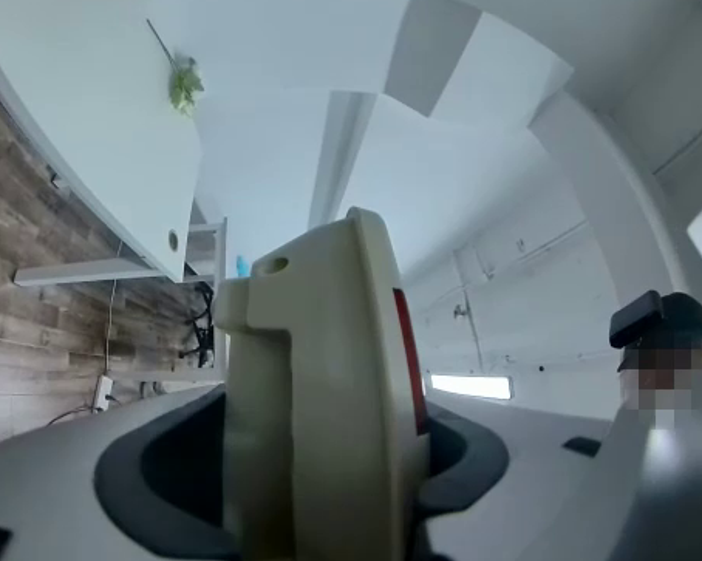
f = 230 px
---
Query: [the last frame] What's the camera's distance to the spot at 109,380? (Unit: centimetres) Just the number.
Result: 65.1
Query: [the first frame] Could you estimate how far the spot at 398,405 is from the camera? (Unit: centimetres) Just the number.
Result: 6.9
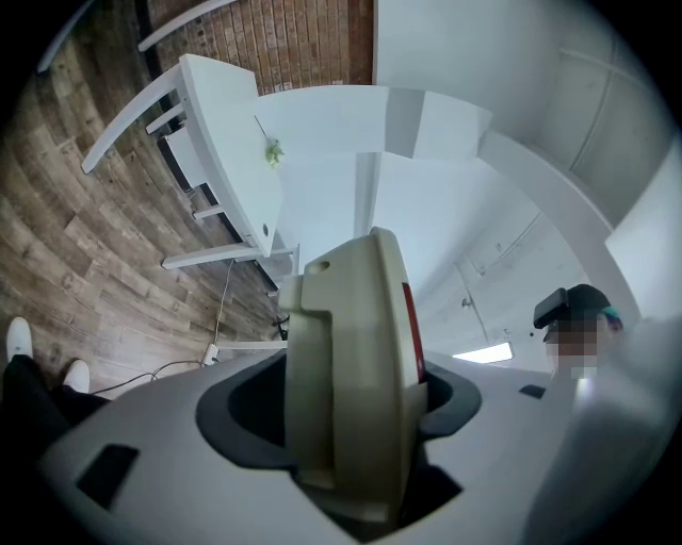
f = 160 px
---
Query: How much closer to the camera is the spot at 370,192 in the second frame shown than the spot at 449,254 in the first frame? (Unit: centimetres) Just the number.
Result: 82.5
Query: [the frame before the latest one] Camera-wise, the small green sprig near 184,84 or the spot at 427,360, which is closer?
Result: small green sprig near 184,84
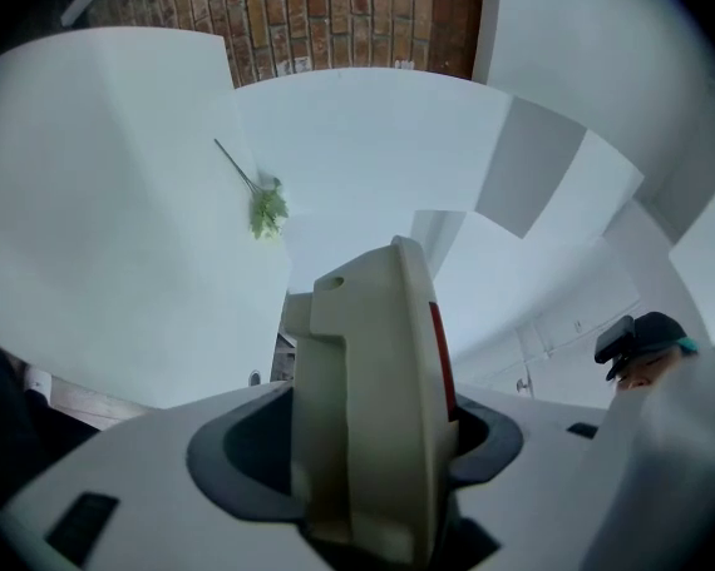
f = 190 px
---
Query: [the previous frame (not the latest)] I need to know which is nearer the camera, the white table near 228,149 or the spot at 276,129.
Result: white table near 228,149
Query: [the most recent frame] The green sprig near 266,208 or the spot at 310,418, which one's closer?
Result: spot at 310,418
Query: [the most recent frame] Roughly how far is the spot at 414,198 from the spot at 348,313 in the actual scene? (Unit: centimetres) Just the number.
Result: 45.8
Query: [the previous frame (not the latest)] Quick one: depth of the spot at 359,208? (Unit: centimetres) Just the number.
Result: 107.6
